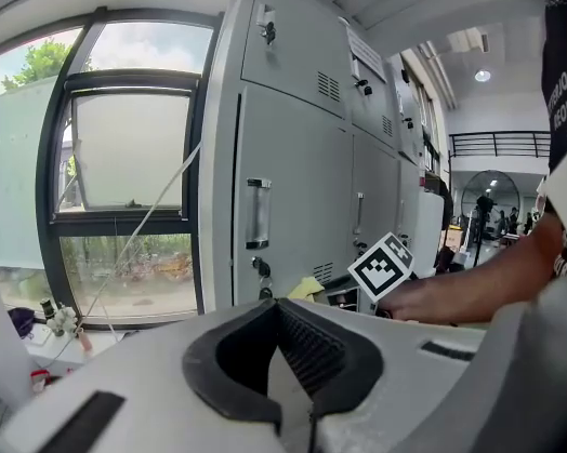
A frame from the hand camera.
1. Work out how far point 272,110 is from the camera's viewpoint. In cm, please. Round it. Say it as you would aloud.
Twenty-four centimetres.
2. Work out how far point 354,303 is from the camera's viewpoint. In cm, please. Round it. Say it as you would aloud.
Twenty-five centimetres.
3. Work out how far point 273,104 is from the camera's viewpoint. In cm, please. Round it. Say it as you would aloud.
Twenty-four centimetres.
